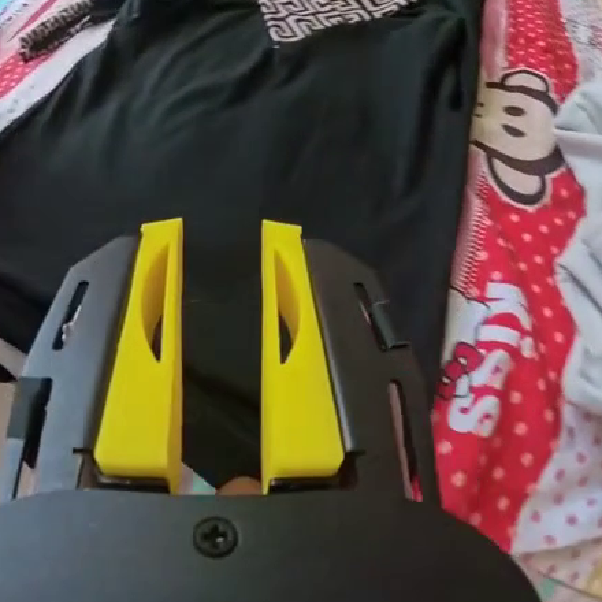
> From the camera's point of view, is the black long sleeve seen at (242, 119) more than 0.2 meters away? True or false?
True.
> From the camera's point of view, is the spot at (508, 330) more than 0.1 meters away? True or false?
True.
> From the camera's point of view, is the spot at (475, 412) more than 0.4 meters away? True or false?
False.
